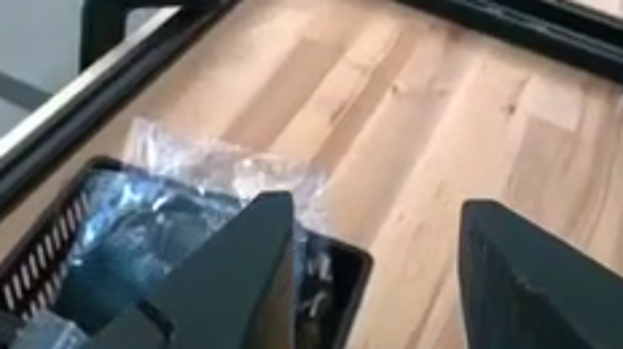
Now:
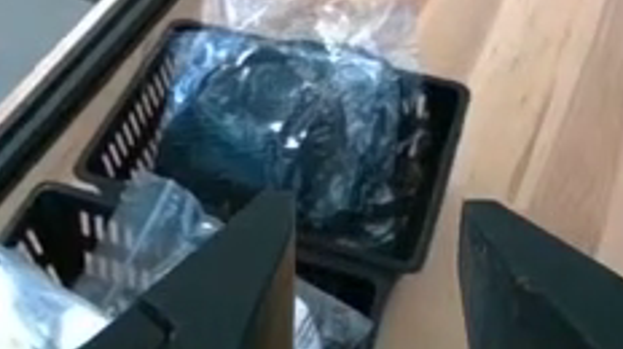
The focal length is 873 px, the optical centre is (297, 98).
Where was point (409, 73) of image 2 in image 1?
[317, 235]
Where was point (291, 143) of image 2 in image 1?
hidden
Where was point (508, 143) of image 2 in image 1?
[404, 314]
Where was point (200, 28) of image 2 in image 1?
[119, 168]
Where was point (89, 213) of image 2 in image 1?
out of view
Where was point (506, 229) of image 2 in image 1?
on the gripper
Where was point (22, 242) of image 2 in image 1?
out of view
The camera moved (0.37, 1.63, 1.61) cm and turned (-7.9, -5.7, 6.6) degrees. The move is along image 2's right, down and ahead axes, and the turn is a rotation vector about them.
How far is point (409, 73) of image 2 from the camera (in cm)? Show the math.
Match in image 1: (317, 235)
Lens distortion: small
Corrected for the turn = (317, 235) rotated by (7.9, 5.7, -6.6) degrees = (412, 106)
Shift in y = 106 − 73 = 33 px
Pixels from centre = 106 − 98 = 8 px
Depth = (focal length × move down − pixels from centre × move ahead) ÷ shift = (873 × 1.63 − 8 × 1.61) ÷ 33 = (1422.99 − 12.88) ÷ 33 = 1410.11 ÷ 33 = 42.7 cm
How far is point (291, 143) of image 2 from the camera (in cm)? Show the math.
Match in image 1: hidden, so can't triangulate
Estimated depth ≈ 40.3 cm
